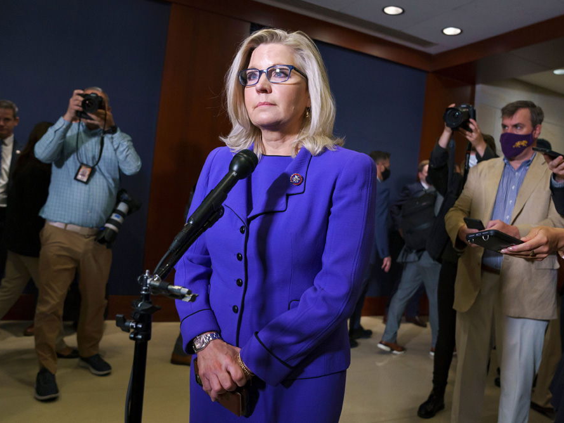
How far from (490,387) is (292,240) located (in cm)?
305

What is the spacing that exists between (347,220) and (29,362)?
301 centimetres

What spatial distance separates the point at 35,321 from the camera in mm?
2777

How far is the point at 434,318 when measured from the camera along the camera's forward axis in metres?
3.94

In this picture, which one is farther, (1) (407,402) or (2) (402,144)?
(2) (402,144)

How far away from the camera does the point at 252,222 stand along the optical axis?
112cm

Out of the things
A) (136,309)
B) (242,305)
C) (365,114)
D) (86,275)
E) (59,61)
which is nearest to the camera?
(136,309)

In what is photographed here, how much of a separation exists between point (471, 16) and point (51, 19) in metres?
4.15

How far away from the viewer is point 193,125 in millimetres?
4568

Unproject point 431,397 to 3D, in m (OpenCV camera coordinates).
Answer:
(0.94, 1.18, 2.85)

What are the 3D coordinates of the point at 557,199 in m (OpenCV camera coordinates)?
(1.28, -0.06, 2.09)

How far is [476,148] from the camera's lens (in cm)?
284

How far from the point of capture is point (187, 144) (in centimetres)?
454

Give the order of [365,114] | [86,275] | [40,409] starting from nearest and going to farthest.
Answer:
[40,409] < [86,275] < [365,114]

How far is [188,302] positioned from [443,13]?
185 inches

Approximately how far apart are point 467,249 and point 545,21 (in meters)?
3.72

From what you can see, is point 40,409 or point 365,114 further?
point 365,114

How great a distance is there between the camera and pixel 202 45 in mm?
4545

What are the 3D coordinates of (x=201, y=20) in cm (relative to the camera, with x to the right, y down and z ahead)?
(-81, -191, 452)

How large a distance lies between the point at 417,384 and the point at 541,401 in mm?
801

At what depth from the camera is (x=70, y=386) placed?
2.83m

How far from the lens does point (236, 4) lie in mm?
4681
